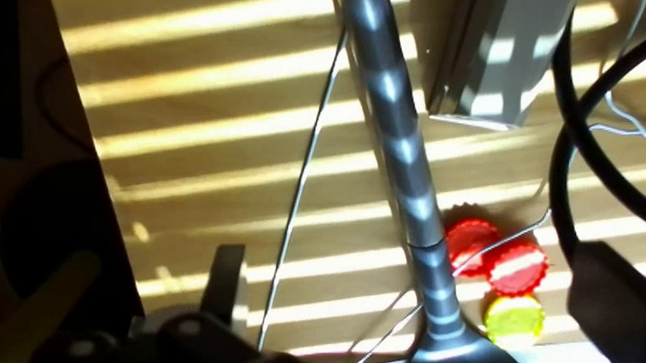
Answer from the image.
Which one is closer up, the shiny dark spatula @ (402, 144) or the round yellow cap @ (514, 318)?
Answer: the shiny dark spatula
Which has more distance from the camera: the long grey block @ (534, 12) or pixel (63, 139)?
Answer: pixel (63, 139)
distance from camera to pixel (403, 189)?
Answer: 0.273 metres
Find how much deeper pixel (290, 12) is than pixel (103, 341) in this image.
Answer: 0.169 metres
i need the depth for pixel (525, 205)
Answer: 0.308 metres
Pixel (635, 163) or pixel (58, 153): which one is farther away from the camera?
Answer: pixel (58, 153)
